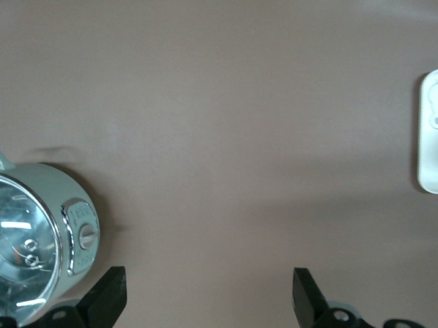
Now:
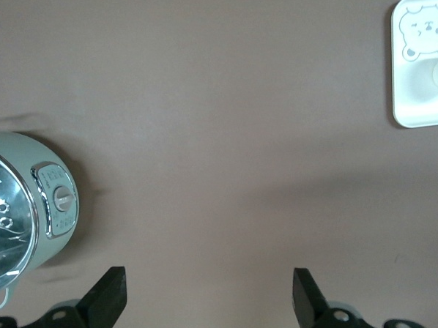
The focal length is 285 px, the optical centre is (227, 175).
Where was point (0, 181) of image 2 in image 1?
[27, 211]
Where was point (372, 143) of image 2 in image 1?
[394, 205]
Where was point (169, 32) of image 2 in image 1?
[205, 82]
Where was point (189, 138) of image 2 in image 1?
[214, 184]
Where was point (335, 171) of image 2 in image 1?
[355, 229]
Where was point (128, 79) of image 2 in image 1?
[161, 122]
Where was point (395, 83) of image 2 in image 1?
[421, 149]
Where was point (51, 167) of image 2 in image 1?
[79, 204]
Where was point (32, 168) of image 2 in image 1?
[62, 205]
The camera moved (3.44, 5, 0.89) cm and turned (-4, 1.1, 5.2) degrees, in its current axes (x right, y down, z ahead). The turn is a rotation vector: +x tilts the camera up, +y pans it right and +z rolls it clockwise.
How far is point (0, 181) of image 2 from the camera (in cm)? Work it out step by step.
Match in image 1: (27, 211)
Lens distortion: small
Without the rotation = (27, 211) rotated by (4, -1.1, -5.2) degrees = (24, 210)
Shift in y = 210 - 181 = 29 px
Pixels from centre = 210 - 175 = 35 px
Depth = (focal length * move down - pixels from centre * move ahead) / shift = (285 * 5 - 35 * 0.89) / 29 = (1425 - 31.15) / 29 = 1393.85 / 29 = 48.1 cm
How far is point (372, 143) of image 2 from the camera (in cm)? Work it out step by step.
Match in image 1: (394, 205)
Lens distortion: small
Without the rotation = (394, 205) rotated by (4, -1.1, -5.2) degrees = (387, 170)
Shift in y = 170 - 143 = 27 px
Pixels from centre = 170 - 175 = -5 px
Depth = (focal length * move down - pixels from centre * move ahead) / shift = (285 * 5 - (-5) * 0.89) / 27 = (1425 - (-4.45)) / 27 = 1429.45 / 27 = 52.9 cm
